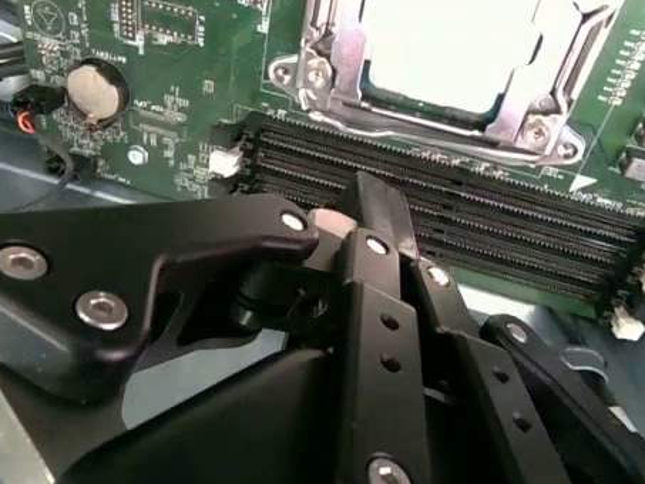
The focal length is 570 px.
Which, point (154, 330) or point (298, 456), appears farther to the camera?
point (154, 330)

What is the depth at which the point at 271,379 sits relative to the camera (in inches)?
3.23

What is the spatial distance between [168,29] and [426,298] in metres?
0.13

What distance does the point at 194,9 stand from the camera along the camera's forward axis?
7.14 inches

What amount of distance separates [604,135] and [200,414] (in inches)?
6.10

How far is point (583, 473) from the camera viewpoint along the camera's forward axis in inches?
3.92

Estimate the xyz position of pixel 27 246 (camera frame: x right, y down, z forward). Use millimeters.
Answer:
(-41, 1, 78)

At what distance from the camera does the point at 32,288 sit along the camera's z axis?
7.2cm

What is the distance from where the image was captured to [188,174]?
220mm

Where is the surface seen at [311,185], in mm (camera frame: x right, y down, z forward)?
(-4, -20, 206)

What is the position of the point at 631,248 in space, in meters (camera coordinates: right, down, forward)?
(0.104, 0.002, 0.188)

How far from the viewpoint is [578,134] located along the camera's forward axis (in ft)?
0.57

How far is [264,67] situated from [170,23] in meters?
0.03

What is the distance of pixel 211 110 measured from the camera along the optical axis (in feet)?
0.66

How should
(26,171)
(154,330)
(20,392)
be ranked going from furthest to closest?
(26,171), (154,330), (20,392)

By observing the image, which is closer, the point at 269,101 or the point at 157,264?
the point at 157,264

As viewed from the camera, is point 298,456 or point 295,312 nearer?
point 298,456

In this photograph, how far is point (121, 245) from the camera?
0.09 m

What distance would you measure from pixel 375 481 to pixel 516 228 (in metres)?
0.15

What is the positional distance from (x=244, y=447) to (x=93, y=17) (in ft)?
0.57

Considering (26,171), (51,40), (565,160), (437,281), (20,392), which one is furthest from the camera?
(26,171)

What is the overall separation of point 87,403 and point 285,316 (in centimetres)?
4.8

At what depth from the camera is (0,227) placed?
0.08 meters
